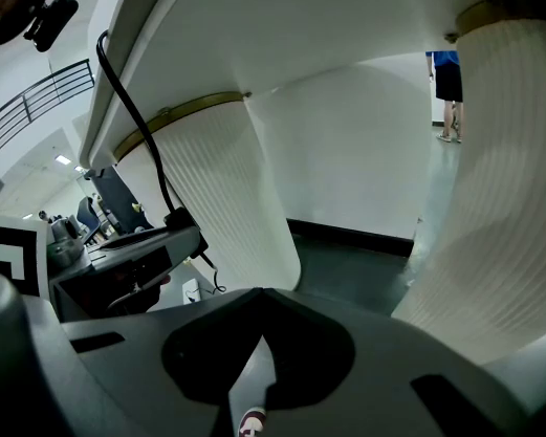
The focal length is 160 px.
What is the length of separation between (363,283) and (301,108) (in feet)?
2.374

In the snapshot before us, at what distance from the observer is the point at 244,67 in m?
0.183

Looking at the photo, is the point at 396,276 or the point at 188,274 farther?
the point at 188,274

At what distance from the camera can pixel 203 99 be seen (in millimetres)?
244

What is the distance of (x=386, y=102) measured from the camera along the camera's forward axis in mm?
341

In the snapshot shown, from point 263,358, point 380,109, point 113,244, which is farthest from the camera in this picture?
point 263,358

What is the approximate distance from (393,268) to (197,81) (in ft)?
2.857

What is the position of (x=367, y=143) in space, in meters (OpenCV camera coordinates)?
(0.312, -0.243, 0.453)

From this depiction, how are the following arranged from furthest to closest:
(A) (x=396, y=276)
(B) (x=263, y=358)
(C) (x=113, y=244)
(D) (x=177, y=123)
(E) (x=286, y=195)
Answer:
(E) (x=286, y=195)
(A) (x=396, y=276)
(B) (x=263, y=358)
(D) (x=177, y=123)
(C) (x=113, y=244)

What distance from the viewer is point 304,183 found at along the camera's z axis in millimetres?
705

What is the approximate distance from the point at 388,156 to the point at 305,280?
59.1 centimetres

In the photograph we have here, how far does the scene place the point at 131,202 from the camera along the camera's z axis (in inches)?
58.29

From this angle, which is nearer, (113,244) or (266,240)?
(113,244)

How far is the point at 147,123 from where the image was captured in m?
0.211

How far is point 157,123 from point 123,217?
6.692ft

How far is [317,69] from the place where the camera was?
1.076 ft

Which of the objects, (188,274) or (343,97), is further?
(188,274)

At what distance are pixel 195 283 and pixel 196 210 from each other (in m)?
0.700

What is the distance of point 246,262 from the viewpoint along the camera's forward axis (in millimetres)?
445

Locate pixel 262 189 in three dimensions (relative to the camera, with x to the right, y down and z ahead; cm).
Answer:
(-2.7, -7.8, 41.2)

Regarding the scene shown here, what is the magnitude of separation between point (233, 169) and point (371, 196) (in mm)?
527

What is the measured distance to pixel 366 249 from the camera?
71.6 centimetres

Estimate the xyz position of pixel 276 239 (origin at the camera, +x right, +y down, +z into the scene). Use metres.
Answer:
(0.010, 0.066, 0.494)
